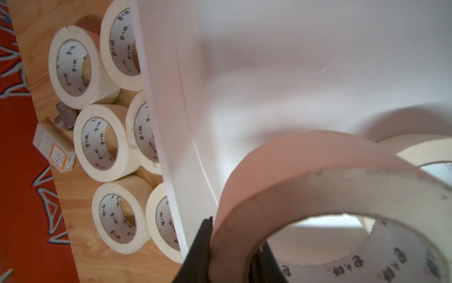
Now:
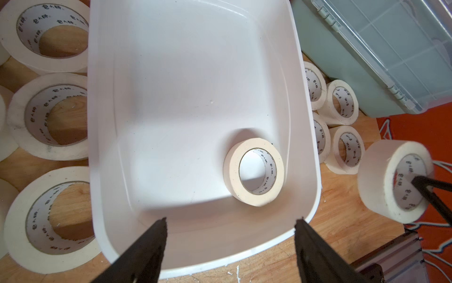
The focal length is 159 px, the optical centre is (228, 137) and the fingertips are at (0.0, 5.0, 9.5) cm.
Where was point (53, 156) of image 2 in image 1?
[157, 171]
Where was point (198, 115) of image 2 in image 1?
[298, 98]
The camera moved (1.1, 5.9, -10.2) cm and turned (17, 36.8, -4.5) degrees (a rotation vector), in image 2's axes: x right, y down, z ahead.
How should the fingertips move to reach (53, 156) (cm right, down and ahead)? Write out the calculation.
Same point in image 1: (157, 171)
Lens distortion: small
Without the rotation = (157, 171) rotated by (-17, -36.8, 4.5) degrees = (-118, 275)
Disparity in x = -118 - 53 = -171 px
Pixels from centre = -118 - 228 = -346 px
Depth = (focal length × move right - pixels from centre × move ahead) / disparity = (159 × 1.1 - (-346) × (-10.2)) / (-171) = (174.9 - 3529.2) / (-171) = -3354.3 / (-171) = 19.6 cm
Right of the camera ≈ -21.8 cm
Down from the camera ≈ 2.2 cm
Offset = (right, down, depth) - fingertips = (-21.8, 2.2, 19.6) - (0.0, 5.0, 9.5) = (-21.8, -2.8, 10.1) cm
Would the fingertips close on that exact spot? no
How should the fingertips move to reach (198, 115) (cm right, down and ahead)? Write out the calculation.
Same point in image 1: (298, 98)
Lens distortion: small
Without the rotation = (298, 98) rotated by (-17, -36.8, 4.5) degrees = (191, 150)
Disparity in y = 150 - 115 = 35 px
Pixels from centre = 150 - 137 = 13 px
Depth = (focal length × move down - pixels from centre × move ahead) / disparity = (159 × 5.9 - 13 × (-10.2)) / 35 = (938.1 - (-132.6)) / 35 = 1070.7 / 35 = 30.6 cm
Right of the camera ≈ -5.7 cm
Down from the camera ≈ -3.8 cm
Offset = (right, down, depth) - fingertips = (-5.7, -3.8, 30.6) - (0.0, 5.0, 9.5) = (-5.7, -8.8, 21.1) cm
Would the fingertips close on that exact spot? no
